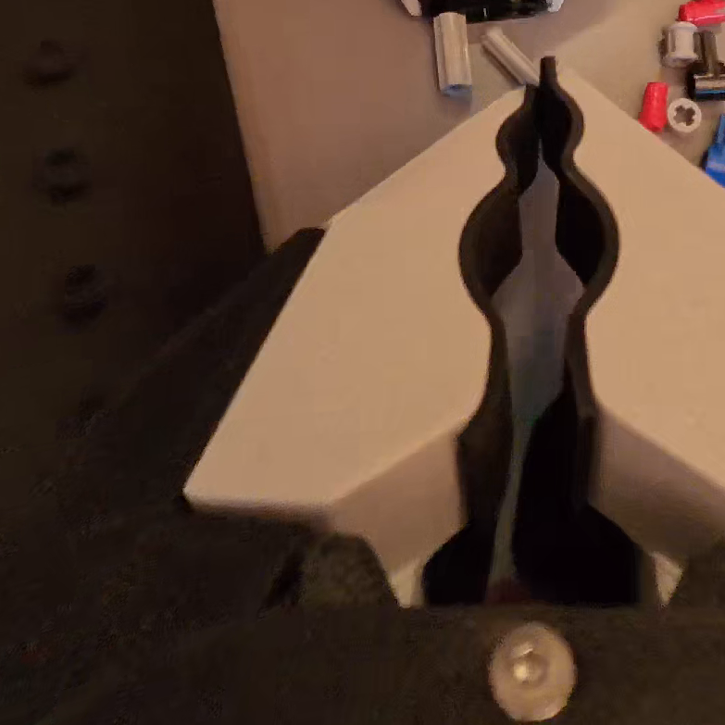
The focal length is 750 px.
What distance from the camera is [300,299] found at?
88mm

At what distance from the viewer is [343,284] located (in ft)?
0.293

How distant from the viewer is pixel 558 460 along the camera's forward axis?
145mm

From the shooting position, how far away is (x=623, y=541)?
0.465 ft

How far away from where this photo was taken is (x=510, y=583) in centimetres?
14.7

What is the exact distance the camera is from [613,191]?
0.306 feet

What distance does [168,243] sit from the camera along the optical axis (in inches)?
5.60

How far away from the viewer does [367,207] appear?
98 mm
